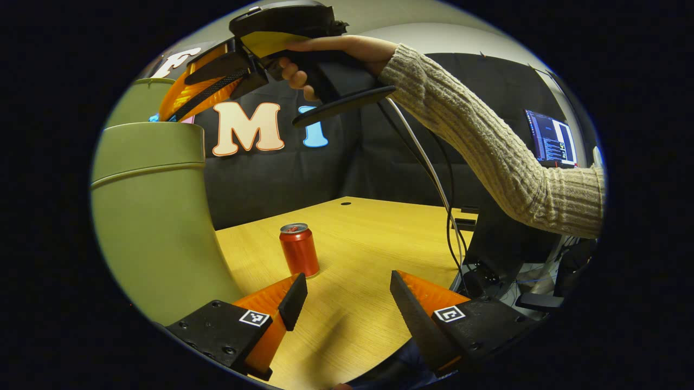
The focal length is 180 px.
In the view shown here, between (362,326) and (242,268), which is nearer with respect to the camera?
(362,326)

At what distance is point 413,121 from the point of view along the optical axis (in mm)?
821

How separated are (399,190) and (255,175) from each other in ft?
2.57

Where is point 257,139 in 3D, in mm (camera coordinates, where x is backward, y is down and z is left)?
(-638, -291, 382)

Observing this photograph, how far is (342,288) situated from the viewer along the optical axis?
0.24 metres

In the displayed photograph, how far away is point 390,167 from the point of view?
99.1 centimetres

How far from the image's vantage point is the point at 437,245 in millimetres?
346

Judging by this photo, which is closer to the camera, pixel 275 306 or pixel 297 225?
pixel 275 306

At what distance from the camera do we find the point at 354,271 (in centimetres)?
29.5

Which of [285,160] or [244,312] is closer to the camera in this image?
[244,312]

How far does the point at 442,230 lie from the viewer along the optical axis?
16.55 inches

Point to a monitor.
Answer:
[550, 138]

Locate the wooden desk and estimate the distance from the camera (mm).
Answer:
(368, 238), 438 mm

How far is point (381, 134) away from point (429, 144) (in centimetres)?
30.2

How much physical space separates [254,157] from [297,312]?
2.317 ft

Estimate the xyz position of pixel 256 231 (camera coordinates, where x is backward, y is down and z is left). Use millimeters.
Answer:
(-548, 129, 316)

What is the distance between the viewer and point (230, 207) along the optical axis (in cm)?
58.9

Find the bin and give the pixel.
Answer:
(146,216)

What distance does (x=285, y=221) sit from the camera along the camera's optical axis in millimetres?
644

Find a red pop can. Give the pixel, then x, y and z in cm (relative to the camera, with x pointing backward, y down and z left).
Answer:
(299,250), at (-25.4, 9.2, 7.2)

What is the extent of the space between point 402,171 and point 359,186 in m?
0.30
